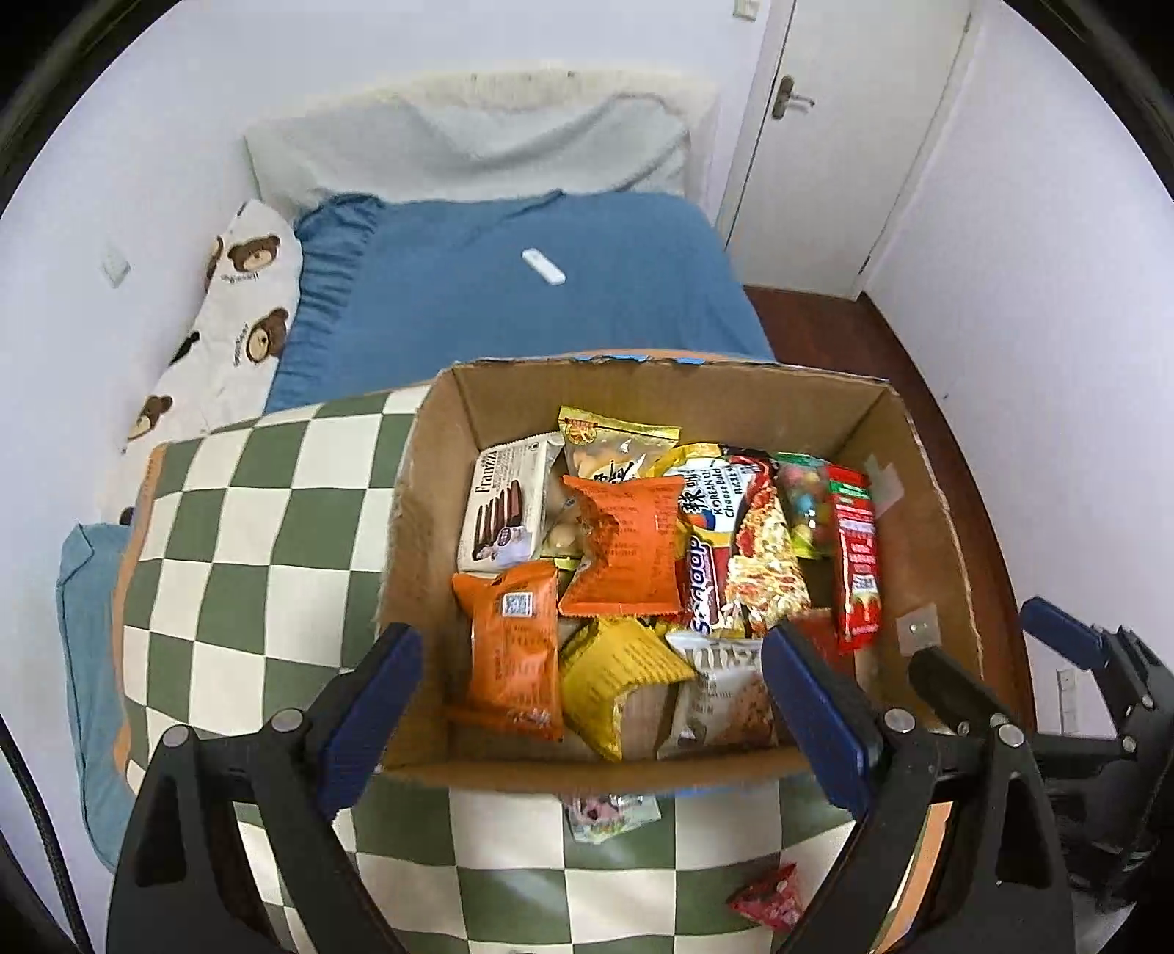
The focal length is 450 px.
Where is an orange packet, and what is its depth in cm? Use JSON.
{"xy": [625, 574], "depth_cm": 25.8}
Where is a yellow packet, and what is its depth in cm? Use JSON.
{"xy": [613, 657], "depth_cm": 24.4}
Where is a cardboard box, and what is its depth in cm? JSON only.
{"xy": [853, 422], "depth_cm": 31.7}
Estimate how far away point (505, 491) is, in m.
0.307
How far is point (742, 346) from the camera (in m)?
0.914
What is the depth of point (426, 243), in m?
1.033
